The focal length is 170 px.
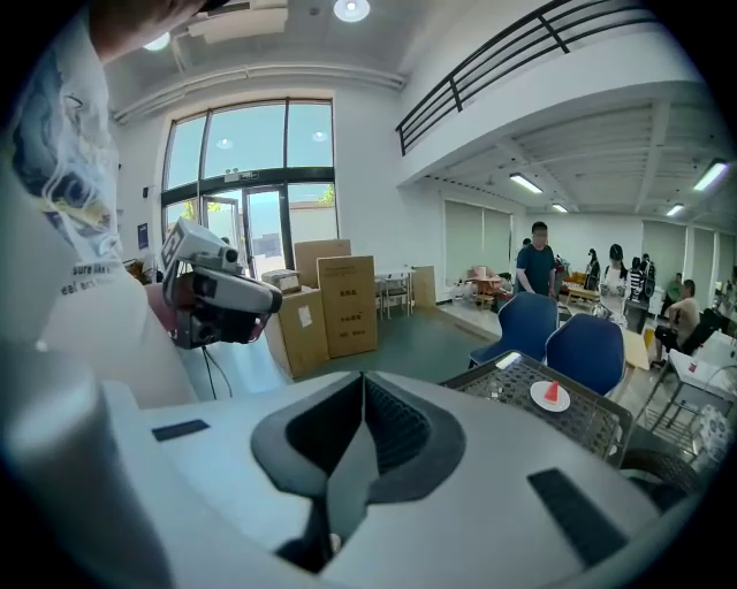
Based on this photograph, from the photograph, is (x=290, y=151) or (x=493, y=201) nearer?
(x=290, y=151)

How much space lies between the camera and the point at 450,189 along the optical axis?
11.582 feet

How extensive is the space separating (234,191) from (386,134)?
3.062 metres

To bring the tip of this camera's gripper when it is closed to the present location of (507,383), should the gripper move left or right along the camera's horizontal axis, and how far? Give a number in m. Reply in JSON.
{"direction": "right", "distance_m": 0.524}

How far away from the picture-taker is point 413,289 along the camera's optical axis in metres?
3.568

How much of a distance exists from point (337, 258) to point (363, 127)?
3.013 meters

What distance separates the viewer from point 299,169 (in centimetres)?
264.6

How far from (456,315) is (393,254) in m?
1.710

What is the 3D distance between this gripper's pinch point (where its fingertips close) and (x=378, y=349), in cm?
198.4

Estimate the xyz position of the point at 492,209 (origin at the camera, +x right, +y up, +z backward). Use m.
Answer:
(3.636, 2.305, -4.180)

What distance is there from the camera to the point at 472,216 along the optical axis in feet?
13.089

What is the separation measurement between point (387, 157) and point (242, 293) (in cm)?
381.6

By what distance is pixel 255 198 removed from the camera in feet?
8.310

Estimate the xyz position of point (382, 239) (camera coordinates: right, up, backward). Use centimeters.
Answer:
(29.5, 94.6, -327.4)

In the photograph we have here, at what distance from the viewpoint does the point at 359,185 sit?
2.926 m

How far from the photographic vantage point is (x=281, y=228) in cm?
281.7

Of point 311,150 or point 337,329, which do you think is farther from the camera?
point 311,150

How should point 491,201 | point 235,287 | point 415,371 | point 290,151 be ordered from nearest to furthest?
point 235,287, point 415,371, point 290,151, point 491,201

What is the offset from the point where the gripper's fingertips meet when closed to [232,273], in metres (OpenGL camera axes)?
(-0.186, 0.075, -0.104)

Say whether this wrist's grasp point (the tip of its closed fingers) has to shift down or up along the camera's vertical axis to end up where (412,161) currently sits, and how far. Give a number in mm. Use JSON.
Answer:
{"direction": "up", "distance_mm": 2170}

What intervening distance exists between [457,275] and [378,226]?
242.6 cm

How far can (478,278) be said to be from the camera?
11.201 feet

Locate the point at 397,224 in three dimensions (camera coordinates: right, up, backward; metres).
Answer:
(0.599, 1.269, -3.302)

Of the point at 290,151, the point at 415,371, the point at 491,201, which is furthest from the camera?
the point at 491,201

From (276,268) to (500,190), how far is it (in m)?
5.511

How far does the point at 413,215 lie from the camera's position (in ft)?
11.063

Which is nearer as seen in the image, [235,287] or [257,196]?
[235,287]
